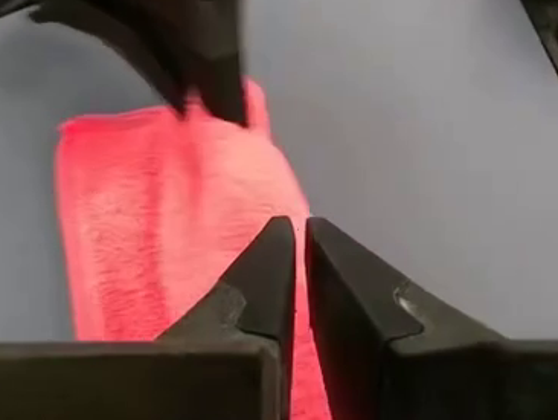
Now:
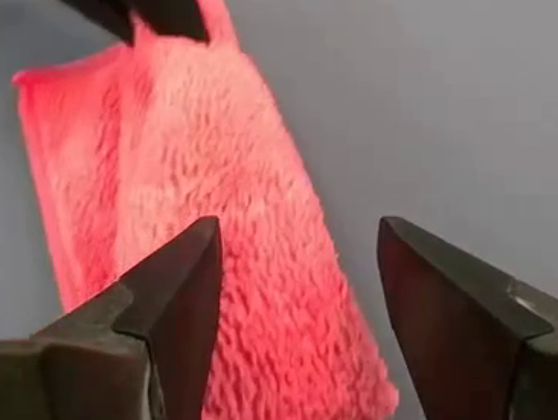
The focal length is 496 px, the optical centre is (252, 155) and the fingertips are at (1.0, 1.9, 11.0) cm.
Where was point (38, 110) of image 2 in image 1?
[75, 156]
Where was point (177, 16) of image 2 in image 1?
[229, 103]
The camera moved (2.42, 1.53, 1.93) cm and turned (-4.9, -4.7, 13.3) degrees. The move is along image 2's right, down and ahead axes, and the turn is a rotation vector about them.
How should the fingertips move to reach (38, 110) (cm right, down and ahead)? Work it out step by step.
Same point in image 1: (75, 156)
Lens distortion: small
With the camera's turn undone = (75, 156) rotated by (4.9, 4.7, -13.3) degrees = (119, 149)
Parallax in x = 119 - 38 = 81 px
Pixels from centre = 119 - 252 = -133 px
Depth = (focal length * move right - pixels from centre * move ahead) / parallax = (496 * 2.42 - (-133) * 1.93) / 81 = (1200.32 - (-256.69)) / 81 = 1457.01 / 81 = 18.0 cm
Right of the camera = (x - centre x) * depth / focal length = (38 - 252) * 18.0 / 496 = -7.8 cm
Down from the camera = (y - centre y) * depth / focal length = (110 - 155) * 18.0 / 496 = -1.6 cm
From the fingertips = (right, down, depth) - fingertips = (-7.8, -1.6, 18.0) - (1.0, 1.9, 11.0) = (-8.8, -3.5, 7.0) cm
Between the fingers? no
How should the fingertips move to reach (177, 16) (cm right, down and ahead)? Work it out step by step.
Same point in image 1: (229, 103)
Lens distortion: small
With the camera's turn undone = (229, 103) rotated by (4.9, 4.7, -13.3) degrees = (253, 62)
Parallax in x = 253 - 177 = 76 px
Pixels from centre = 253 - 252 = 1 px
Depth = (focal length * move right - pixels from centre * move ahead) / parallax = (496 * 2.42 - 1 * 1.93) / 76 = (1200.32 - 1.93) / 76 = 1198.39 / 76 = 15.8 cm
Right of the camera = (x - centre x) * depth / focal length = (177 - 252) * 15.8 / 496 = -2.4 cm
Down from the camera = (y - centre y) * depth / focal length = (16 - 155) * 15.8 / 496 = -4.4 cm
From the fingertips = (right, down, depth) - fingertips = (-2.4, -4.4, 15.8) - (1.0, 1.9, 11.0) = (-3.4, -6.3, 4.8) cm
Between the fingers? no
